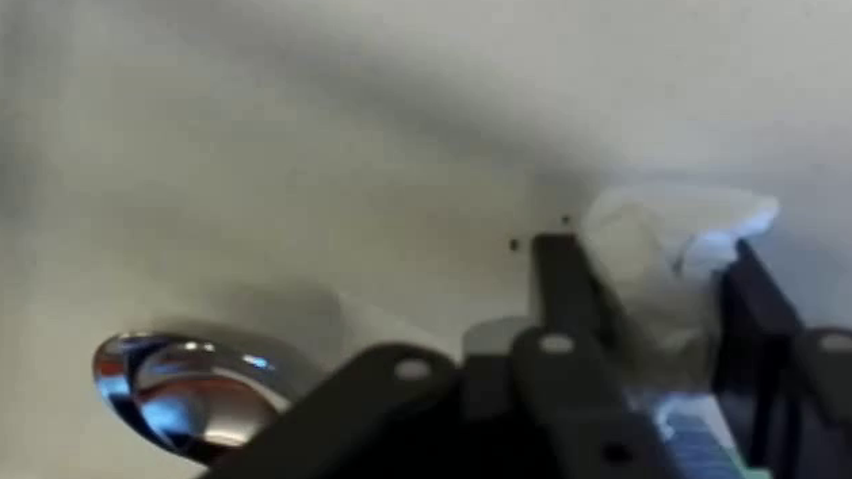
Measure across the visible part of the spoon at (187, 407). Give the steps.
Real span ≈ 2.3 cm
Opposite edges: (173, 451), (209, 338)
Span in the image = √((209 - 173)² + (451 - 338)²) = 119 px
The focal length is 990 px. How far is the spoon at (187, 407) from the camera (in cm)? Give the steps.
Depth = focal length · real span / span in the image = 990 · 2.3 / 119 = 19.1 cm
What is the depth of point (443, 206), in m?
0.18
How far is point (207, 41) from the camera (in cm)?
16.3
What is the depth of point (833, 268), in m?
0.18
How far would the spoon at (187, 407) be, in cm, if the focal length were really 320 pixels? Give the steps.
Depth = focal length · real span / span in the image = 320 · 2.3 / 119 = 6.2 cm
